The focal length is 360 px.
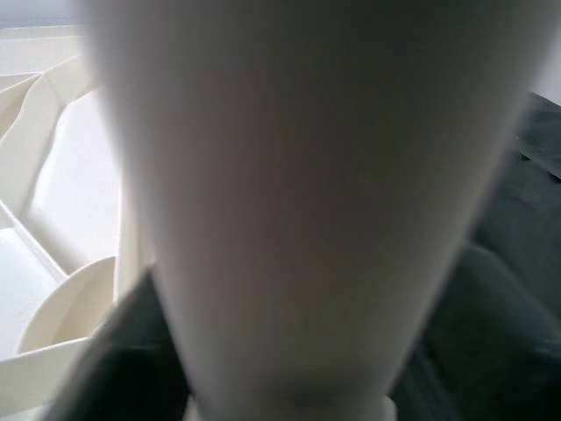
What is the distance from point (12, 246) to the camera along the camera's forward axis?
166 mm

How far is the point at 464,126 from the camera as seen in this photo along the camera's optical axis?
0.078m

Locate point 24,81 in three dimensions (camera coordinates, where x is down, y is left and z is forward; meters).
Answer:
(-0.093, 0.193, 0.267)

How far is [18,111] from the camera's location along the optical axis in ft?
0.836

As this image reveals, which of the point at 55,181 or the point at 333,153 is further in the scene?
the point at 55,181

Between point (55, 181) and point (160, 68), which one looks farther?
point (55, 181)

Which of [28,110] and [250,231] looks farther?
[28,110]

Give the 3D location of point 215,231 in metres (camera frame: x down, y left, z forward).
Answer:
(0.005, 0.011, 0.061)

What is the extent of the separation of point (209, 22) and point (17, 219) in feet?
0.584

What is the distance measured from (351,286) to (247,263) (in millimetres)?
19

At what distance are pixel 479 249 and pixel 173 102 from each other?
60 mm

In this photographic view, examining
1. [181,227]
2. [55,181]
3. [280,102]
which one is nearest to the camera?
[280,102]

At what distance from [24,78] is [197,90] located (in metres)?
0.302

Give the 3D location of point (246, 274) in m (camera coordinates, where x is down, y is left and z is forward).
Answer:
(0.013, 0.006, 0.064)

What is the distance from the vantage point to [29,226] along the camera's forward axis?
6.64 inches

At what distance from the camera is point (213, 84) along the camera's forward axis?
0.044 meters

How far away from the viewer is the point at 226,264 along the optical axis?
0.212 ft

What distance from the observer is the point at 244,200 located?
52 millimetres

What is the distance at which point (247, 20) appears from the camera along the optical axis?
0.128 ft

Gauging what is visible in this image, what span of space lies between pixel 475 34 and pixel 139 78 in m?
0.049

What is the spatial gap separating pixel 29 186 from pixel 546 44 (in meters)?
0.241

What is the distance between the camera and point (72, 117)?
0.853 feet

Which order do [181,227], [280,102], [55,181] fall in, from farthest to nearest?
[55,181] > [181,227] > [280,102]
